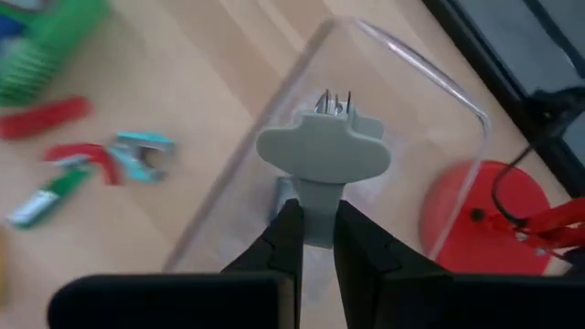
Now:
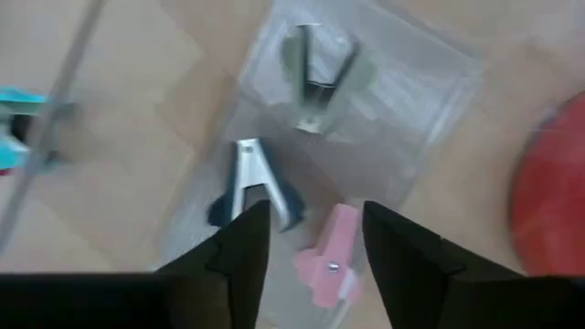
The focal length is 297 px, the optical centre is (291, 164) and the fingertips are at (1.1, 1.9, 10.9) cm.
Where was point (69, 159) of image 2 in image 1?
[171, 177]
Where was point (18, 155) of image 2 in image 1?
[145, 172]
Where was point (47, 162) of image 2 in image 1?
[157, 178]
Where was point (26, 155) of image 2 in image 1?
[153, 172]
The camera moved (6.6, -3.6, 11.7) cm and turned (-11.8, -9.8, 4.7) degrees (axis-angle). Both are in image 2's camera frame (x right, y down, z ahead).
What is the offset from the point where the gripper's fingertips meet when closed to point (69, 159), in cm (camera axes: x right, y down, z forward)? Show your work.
In image 1: (171, 177)
Lens distortion: small
With the camera's turn undone = (171, 177) rotated by (11.8, 9.8, -4.7) degrees = (225, 124)
Disparity in x = 225 − 69 = 156 px
Pixels from centre = 225 − 291 = -66 px
Depth = (focal length × move right − pixels from centre × move ahead) / disparity = (297 × 6.6 − (-66) × 11.7) / 156 = (1960.2 − (-772.2)) / 156 = 2732.4 / 156 = 17.5 cm
Right of the camera = (x − centre x) × depth / focal length = (69 − 291) × 17.5 / 297 = -13.1 cm
Down from the camera = (y − centre y) × depth / focal length = (159 − 164) × 17.5 / 297 = -0.3 cm
Offset = (right, down, depth) − fingertips = (-13.1, -0.3, 17.5) − (1.1, 1.9, 10.9) = (-14.2, -2.2, 6.6) cm
Between the fingers? no
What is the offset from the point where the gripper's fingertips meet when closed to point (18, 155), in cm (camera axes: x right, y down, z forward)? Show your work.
In image 1: (145, 172)
Lens distortion: small
With the camera's turn undone = (145, 172) rotated by (11.8, 9.8, -4.7) degrees = (201, 121)
Disparity in x = 201 − 18 = 183 px
Pixels from centre = 201 − 291 = -90 px
Depth = (focal length × move right − pixels from centre × move ahead) / disparity = (297 × 6.6 − (-90) × 11.7) / 183 = (1960.2 − (-1053)) / 183 = 3013.2 / 183 = 16.5 cm
Right of the camera ≈ -15.4 cm
Down from the camera ≈ -0.5 cm
Offset = (right, down, depth) − fingertips = (-15.4, -0.5, 16.5) − (1.1, 1.9, 10.9) = (-16.5, -2.4, 5.6) cm
Between the fingers? no
